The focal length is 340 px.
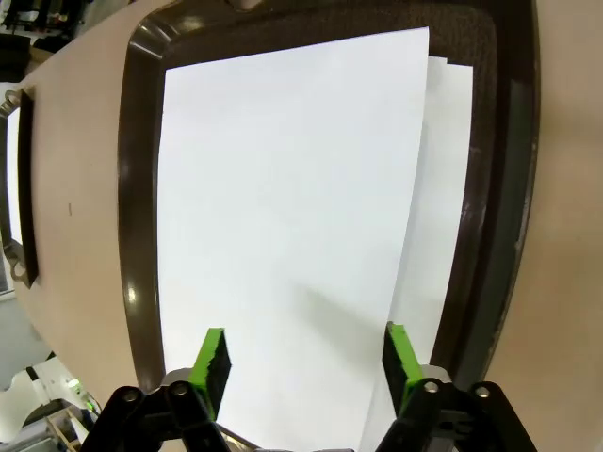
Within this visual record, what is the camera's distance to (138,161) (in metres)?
0.259

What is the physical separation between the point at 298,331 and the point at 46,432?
458.9 cm

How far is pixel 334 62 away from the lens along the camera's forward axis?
0.565 feet

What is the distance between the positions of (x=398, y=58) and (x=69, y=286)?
1.723 ft

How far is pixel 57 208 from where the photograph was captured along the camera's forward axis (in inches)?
16.33

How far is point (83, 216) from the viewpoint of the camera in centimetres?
36.3

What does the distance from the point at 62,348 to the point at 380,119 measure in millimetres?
702

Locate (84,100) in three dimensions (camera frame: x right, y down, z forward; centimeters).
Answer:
(-26.9, -16.7, 33.1)

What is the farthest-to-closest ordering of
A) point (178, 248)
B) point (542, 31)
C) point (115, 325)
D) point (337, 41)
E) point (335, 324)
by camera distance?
point (115, 325) > point (178, 248) > point (335, 324) > point (337, 41) > point (542, 31)

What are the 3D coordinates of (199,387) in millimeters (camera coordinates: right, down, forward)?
(-33, 48, 97)

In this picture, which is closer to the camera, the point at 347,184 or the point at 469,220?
the point at 469,220

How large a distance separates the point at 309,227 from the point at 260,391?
0.140 m

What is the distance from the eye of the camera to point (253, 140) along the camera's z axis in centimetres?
20.8

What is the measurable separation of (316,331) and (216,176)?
124 millimetres

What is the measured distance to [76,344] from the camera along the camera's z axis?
0.471 metres

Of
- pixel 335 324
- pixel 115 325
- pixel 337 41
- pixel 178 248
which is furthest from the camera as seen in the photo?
pixel 115 325

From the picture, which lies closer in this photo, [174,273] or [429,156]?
[429,156]

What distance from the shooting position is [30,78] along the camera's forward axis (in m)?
0.456

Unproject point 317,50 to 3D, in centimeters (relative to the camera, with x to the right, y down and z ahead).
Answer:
(0.7, -10.8, 17.6)

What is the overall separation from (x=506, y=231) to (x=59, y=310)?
65.0 cm

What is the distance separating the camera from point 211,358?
0.115 metres

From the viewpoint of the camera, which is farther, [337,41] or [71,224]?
[71,224]

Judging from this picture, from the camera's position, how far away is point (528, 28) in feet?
0.342
